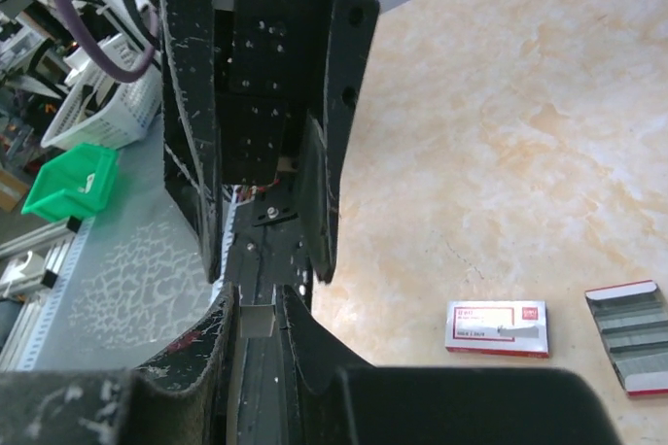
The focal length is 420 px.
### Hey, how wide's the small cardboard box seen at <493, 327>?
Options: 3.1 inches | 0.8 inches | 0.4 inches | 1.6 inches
1.6 inches

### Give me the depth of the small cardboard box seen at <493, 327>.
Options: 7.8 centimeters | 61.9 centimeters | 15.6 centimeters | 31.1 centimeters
31.1 centimeters

